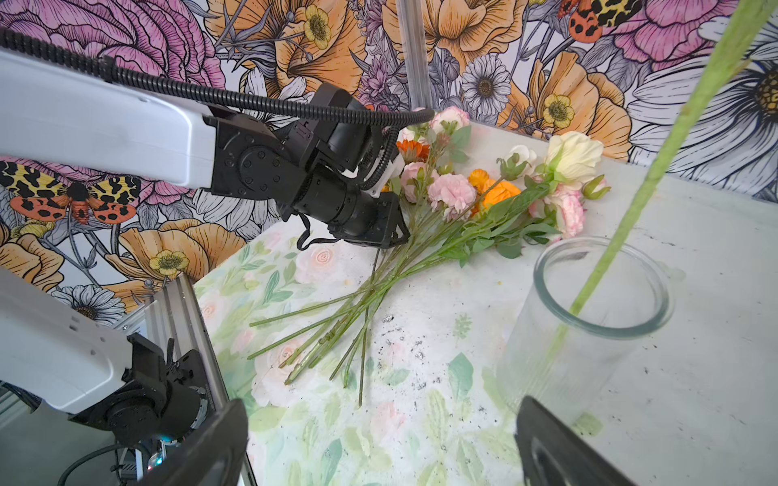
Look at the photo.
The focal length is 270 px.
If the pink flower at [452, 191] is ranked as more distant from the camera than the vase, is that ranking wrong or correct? correct
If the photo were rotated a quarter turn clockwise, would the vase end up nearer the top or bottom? bottom
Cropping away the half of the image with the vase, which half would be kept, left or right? left
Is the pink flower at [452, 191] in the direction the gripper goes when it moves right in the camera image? yes
